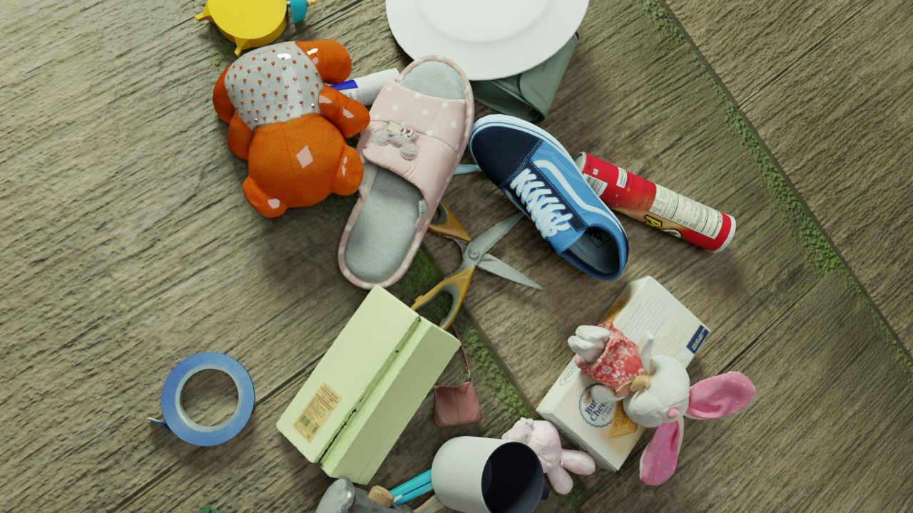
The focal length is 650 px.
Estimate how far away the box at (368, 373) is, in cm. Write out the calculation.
Edge pixels: (413, 310), (310, 462)
Physical span across the view ≈ 19.2 cm
Span in pixels = √((413 − 310)² + (462 − 310)²) = 184 px
Distance from the camera = focal length × physical span / span in pixels = 650 × 19.2 / 184 = 67.8 cm
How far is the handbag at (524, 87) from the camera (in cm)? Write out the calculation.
Edge pixels: (472, 91), (577, 42)
Physical span across the view ≈ 14.0 cm
Span in pixels = √((577 − 472)² + (91 − 42)²) = 116 px
Distance from the camera = focal length × physical span / span in pixels = 650 × 14.0 / 116 = 78.4 cm
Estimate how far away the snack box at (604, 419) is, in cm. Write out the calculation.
Edge pixels: (678, 300), (574, 445)
Physical span across the view ≈ 21.1 cm
Span in pixels = √((678 − 574)² + (445 − 300)²) = 178 px
Distance from the camera = focal length × physical span / span in pixels = 650 × 21.1 / 178 = 77.1 cm
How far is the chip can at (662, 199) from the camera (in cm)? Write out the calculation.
Edge pixels: (575, 163), (735, 232)
Physical span across the view ≈ 21.7 cm
Span in pixels = √((735 − 575)² + (232 − 163)²) = 174 px
Distance from the camera = focal length × physical span / span in pixels = 650 × 21.7 / 174 = 81.1 cm
